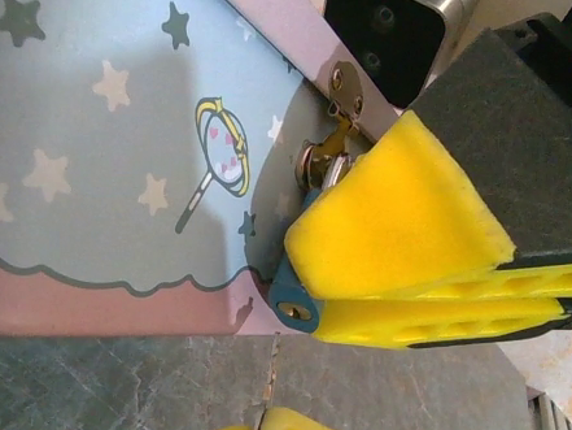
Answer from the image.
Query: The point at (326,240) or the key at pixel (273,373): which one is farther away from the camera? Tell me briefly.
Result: The key at pixel (273,373) sits farther back.
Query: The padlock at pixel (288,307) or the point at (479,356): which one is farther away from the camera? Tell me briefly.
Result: The point at (479,356) sits farther back.
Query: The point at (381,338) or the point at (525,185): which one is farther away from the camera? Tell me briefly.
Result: The point at (381,338) sits farther back.
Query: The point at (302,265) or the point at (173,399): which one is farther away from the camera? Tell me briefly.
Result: The point at (173,399) sits farther back.
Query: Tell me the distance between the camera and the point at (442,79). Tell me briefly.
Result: The camera is 4.0 in from the point at (442,79).
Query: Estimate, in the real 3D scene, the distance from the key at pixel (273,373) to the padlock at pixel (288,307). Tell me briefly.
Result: 7.1 in
